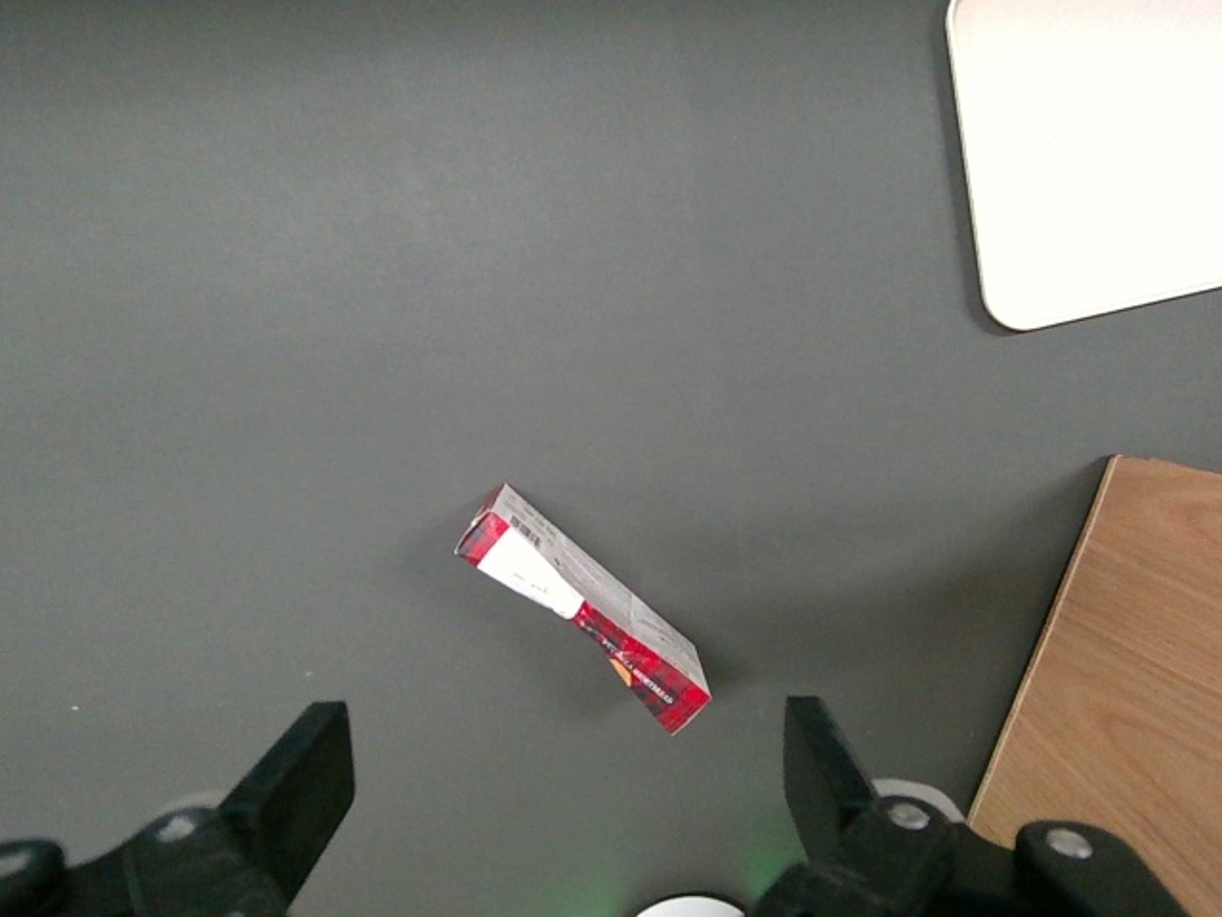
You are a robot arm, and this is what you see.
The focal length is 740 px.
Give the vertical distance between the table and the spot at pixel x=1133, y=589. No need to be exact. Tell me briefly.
It's 3 inches up.
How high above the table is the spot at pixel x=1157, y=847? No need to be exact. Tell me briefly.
Its height is 7 inches.
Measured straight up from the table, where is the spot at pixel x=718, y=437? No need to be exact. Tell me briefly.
It's 0 inches up.
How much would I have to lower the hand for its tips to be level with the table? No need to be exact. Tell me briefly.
The tips are 17 inches up.
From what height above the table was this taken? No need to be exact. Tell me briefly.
The camera is at 23 inches.
